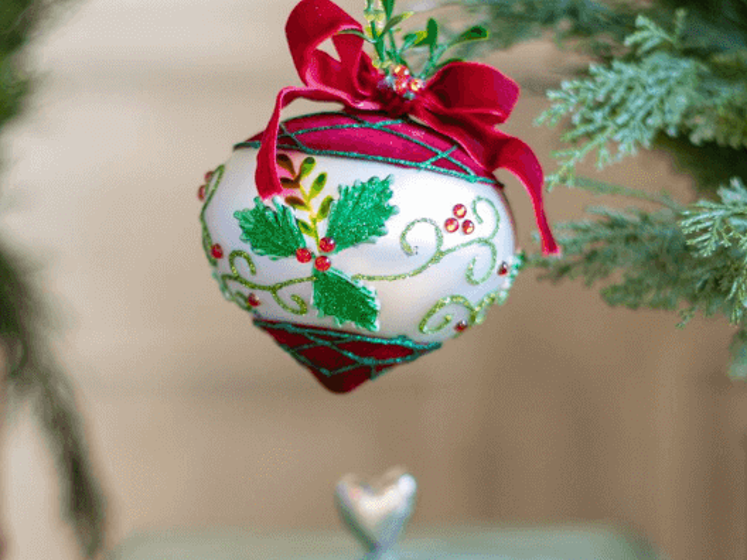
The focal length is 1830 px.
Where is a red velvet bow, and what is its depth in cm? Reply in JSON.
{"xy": [432, 103], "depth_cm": 68.4}
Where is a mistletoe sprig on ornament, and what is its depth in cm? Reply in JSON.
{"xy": [406, 43], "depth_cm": 70.9}
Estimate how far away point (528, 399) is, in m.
1.05
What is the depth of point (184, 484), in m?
1.05
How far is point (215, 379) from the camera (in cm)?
104.3
